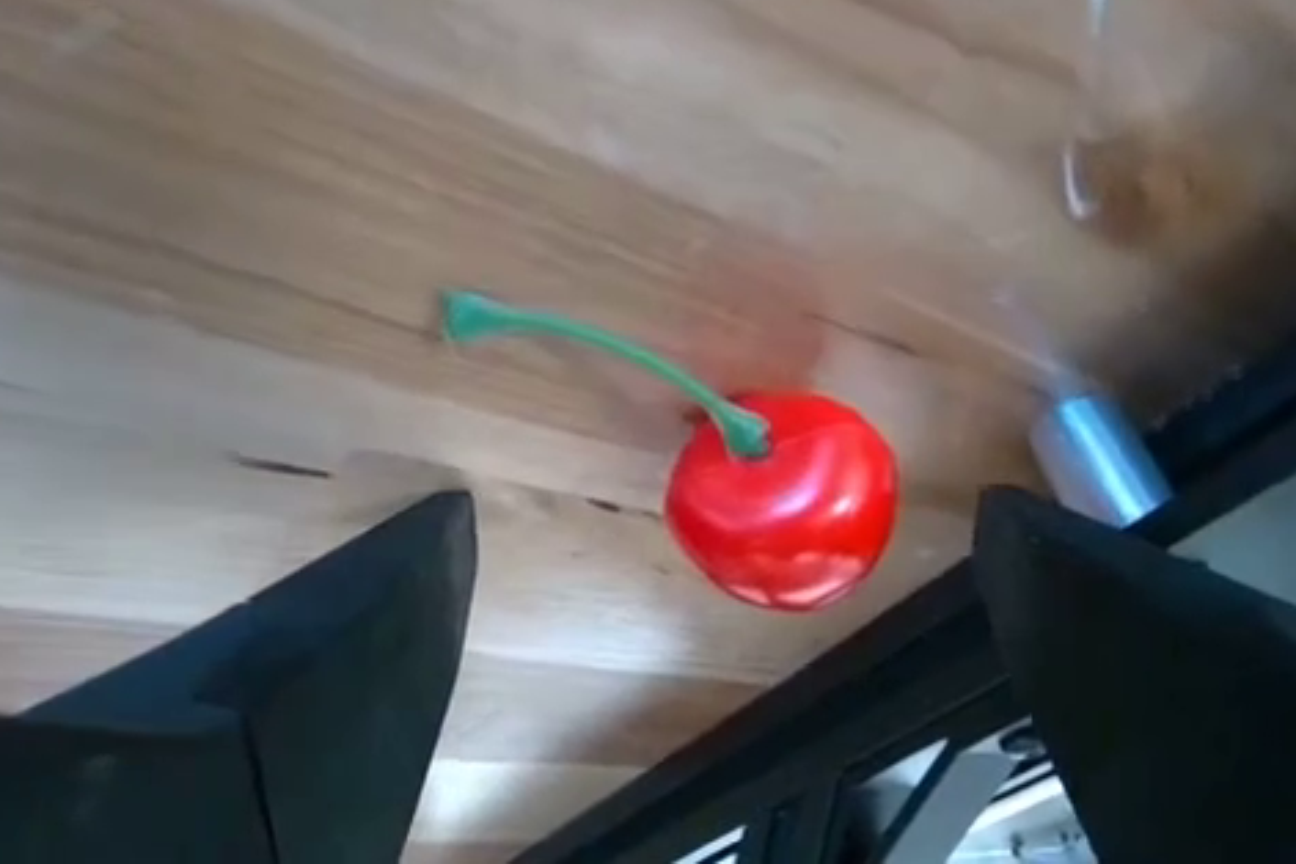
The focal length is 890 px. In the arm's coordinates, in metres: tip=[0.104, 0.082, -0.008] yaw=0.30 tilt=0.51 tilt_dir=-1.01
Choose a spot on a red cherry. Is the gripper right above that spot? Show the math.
Red cherry: at (780, 518)
Where the gripper would land: (734, 522)
Offset right in the image ≈ 0.003 m
Offset up in the image ≈ 0.007 m
Image right, in the arm's axes = (cos(yaw), sin(yaw)) = (cos(0.30), sin(0.30)) = (0.955, 0.296)
Image up, in the arm's axes = (-sin(yaw), cos(yaw)) = (-0.296, 0.955)
Move = offset right × image right + offset up × image up = 0.003 × (0.955, 0.296) + 0.007 × (-0.296, 0.955) = (0.001, 0.008) m
Target = tip + move = (0.104, 0.082) + (0.001, 0.008) = (0.105, 0.090) m
Length of the move = √(0.001² + 0.008²) = 0.008 m
Lined up (within 0.02 m)? 0.008 < 0.02, so yes
